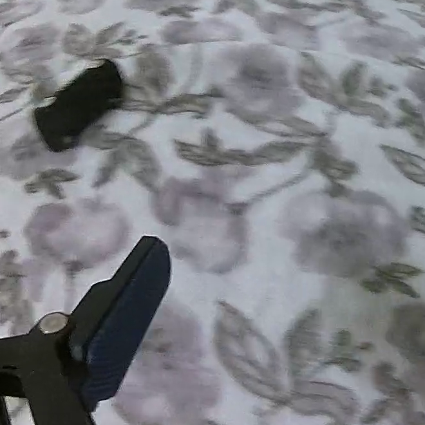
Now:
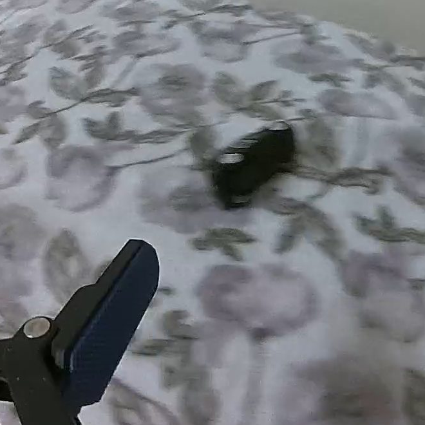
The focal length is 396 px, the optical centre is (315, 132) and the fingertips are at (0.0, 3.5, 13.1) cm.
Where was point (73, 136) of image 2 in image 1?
out of view
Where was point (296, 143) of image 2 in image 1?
[124, 78]
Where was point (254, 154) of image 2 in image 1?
[73, 94]
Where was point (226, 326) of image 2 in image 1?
[46, 262]
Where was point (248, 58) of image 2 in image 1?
[102, 6]
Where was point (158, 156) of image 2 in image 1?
[7, 113]
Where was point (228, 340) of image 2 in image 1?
[48, 275]
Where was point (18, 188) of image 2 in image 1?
out of view
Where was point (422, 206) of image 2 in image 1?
[255, 125]
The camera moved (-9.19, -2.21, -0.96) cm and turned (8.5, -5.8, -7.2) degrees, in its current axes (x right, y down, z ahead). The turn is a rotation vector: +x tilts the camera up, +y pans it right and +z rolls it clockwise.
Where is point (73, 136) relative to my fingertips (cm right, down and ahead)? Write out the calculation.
In image 1: out of view, so can't triangulate
Depth by eye ≈ 25.1 cm
Right of the camera ≈ -17.7 cm
Down from the camera ≈ 0.3 cm
Offset = (right, down, depth) - fingertips = (-17.7, 0.3, 25.1) - (0.0, 3.5, 13.1) = (-17.7, -3.2, 12.0) cm
Between the fingers? no
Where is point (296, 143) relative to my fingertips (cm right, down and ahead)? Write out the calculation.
In image 1: (124, 78)
Lens distortion: too large to triangulate
Depth by eye ≈ 29.3 cm
Right of the camera = (x - centre x) · depth / focal length = (296 - 315) · 29.3 / 396 = -1.4 cm
Down from the camera = (y - centre y) · depth / focal length = (143 - 132) · 29.3 / 396 = 0.8 cm
Offset = (right, down, depth) - fingertips = (-1.4, 0.8, 29.3) - (0.0, 3.5, 13.1) = (-1.4, -2.7, 16.2) cm
Between the fingers? no
